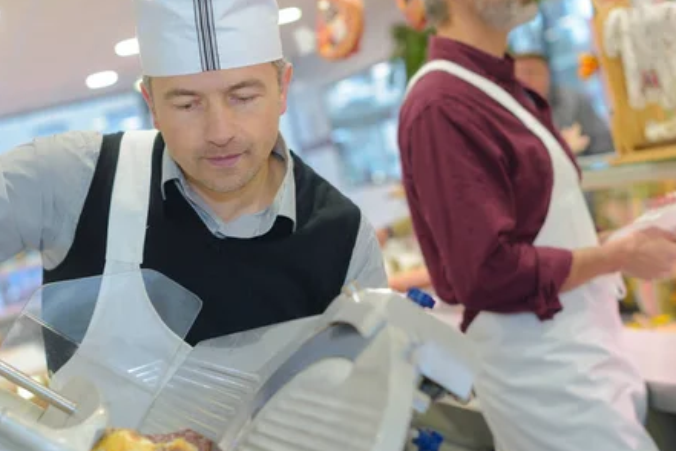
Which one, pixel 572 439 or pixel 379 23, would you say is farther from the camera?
pixel 379 23

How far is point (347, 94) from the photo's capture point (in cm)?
939

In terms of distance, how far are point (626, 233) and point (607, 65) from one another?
2.27 feet

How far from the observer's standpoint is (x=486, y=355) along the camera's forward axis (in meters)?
1.95

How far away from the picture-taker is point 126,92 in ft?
29.0

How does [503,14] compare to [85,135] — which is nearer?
[85,135]

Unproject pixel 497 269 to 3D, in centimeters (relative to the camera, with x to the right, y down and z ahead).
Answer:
(29, 8, 180)

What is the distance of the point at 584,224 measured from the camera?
1.94 meters

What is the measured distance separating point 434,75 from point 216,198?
74 cm

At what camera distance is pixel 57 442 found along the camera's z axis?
0.75m

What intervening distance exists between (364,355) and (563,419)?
1153 millimetres

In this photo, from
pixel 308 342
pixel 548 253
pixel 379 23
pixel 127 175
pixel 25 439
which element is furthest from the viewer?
pixel 379 23

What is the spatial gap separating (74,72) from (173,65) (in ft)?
20.8

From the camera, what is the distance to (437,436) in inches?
34.8

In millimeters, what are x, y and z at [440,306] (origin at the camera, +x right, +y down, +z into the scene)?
(313, 245, 3024)

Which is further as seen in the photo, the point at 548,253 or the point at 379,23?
the point at 379,23

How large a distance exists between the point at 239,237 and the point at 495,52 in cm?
89

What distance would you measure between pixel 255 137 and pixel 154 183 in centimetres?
24

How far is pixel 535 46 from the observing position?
7.26m

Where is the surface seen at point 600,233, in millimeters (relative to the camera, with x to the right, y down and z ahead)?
(596, 19, 2254)

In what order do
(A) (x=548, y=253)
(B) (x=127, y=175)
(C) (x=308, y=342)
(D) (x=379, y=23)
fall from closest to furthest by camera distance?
(C) (x=308, y=342) → (B) (x=127, y=175) → (A) (x=548, y=253) → (D) (x=379, y=23)

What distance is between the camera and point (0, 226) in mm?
1352

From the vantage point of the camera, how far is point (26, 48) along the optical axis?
605cm
